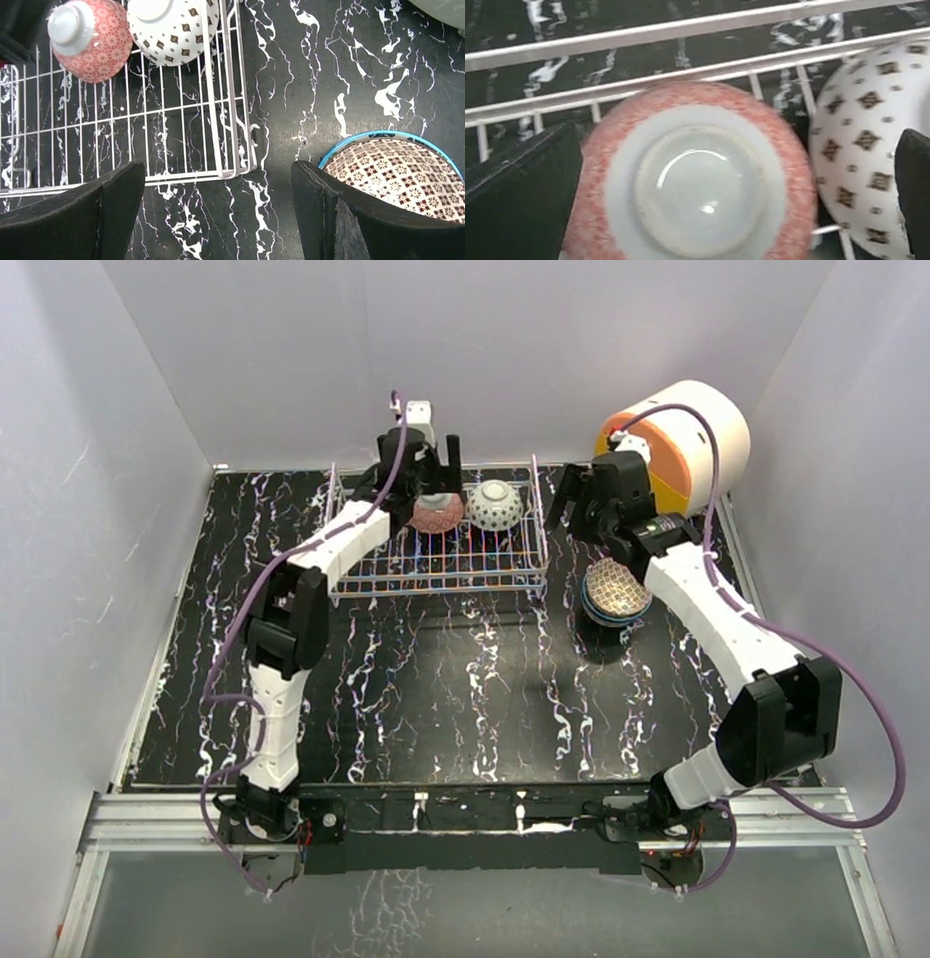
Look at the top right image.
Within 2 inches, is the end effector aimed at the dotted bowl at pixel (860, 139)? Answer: No.
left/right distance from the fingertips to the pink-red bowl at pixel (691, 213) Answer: That's 1.6 centimeters left.
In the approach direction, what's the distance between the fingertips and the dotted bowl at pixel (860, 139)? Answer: About 4.9 centimeters, forward only.
